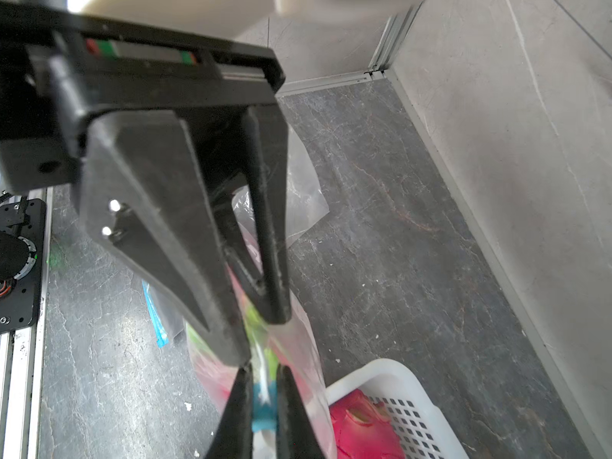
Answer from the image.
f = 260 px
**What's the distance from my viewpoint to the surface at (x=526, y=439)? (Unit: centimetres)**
39.1

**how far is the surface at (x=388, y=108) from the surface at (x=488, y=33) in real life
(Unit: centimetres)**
17.4

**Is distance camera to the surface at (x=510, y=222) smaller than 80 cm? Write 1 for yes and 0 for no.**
1

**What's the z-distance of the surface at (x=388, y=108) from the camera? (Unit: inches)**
22.4

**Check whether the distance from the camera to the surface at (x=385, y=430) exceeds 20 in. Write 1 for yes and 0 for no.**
0

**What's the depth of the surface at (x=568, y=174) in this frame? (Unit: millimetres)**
385

